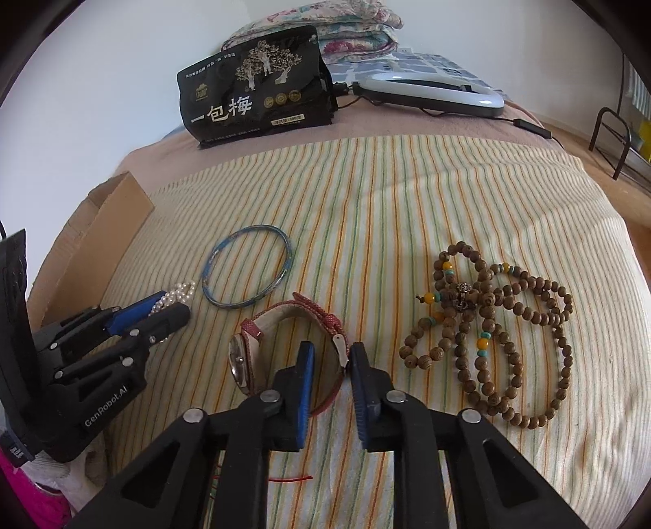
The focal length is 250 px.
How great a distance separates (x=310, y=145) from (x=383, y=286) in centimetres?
18.8

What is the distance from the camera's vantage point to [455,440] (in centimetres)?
5.8

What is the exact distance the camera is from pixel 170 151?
0.394m

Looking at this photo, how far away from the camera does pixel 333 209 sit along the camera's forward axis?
0.588ft

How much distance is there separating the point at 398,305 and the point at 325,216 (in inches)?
3.35

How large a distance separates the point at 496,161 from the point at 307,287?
0.220 meters

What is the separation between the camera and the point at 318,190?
196mm

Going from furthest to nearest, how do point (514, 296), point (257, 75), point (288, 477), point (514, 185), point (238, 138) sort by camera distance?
point (238, 138) > point (257, 75) > point (514, 185) > point (514, 296) > point (288, 477)

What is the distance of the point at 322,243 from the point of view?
0.537 ft

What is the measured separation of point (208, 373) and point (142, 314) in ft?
0.234

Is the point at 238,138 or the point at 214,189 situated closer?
the point at 214,189

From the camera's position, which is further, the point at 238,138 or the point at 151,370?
the point at 238,138

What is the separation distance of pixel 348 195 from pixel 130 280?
0.722ft

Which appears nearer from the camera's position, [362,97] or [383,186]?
[383,186]

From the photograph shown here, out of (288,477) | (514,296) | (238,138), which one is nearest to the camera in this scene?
(288,477)

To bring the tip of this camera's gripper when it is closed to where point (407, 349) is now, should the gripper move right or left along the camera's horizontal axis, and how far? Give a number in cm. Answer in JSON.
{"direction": "right", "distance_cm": 3.7}

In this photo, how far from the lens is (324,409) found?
0.350 ft

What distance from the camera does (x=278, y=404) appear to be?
7.3cm

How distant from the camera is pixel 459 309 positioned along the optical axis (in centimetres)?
11.7

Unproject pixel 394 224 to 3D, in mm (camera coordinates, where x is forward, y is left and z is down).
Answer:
(161, -45, -40)

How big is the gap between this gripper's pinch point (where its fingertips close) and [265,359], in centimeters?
3.5

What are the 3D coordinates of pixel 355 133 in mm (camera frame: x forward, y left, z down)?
(255, -33, -174)

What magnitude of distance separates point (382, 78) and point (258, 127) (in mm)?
267

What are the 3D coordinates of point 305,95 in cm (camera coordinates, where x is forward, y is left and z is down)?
(25.2, 2.7, -23.7)

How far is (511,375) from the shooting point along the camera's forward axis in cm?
9.8

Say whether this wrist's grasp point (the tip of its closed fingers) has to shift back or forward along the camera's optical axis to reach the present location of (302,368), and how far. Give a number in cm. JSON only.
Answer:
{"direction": "back", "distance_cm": 3.5}

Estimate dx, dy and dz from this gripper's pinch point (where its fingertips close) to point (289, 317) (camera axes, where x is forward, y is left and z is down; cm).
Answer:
(1.1, 2.2, -1.7)
